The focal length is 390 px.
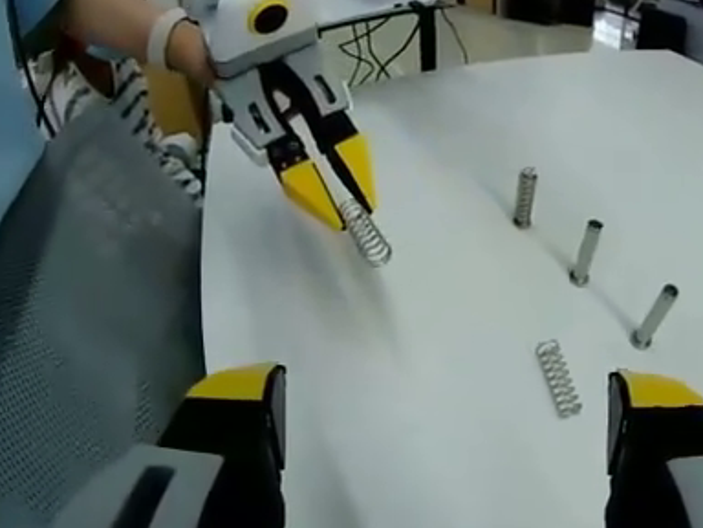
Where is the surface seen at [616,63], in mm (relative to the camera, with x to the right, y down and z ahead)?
(562, -430, 614)

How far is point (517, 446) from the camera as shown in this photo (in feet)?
0.644

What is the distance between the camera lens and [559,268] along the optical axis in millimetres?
279

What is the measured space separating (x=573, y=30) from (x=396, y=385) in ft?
16.536

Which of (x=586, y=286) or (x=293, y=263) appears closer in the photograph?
(x=586, y=286)

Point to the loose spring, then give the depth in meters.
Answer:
(555, 380), 0.215 meters

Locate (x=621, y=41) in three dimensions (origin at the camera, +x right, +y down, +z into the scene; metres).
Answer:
(3.018, -2.528, 3.105)

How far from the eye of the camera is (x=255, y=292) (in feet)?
1.044

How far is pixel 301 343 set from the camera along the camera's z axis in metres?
0.277

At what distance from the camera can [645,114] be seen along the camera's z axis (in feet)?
1.448

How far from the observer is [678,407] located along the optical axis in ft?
0.225

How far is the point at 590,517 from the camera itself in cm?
15.2

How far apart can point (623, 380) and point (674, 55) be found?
112.7 cm

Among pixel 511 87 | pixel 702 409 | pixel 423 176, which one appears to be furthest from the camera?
pixel 511 87

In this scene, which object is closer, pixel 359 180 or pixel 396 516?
pixel 396 516

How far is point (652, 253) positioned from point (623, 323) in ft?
0.297

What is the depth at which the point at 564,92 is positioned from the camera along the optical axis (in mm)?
514

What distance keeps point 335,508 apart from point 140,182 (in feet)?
1.084
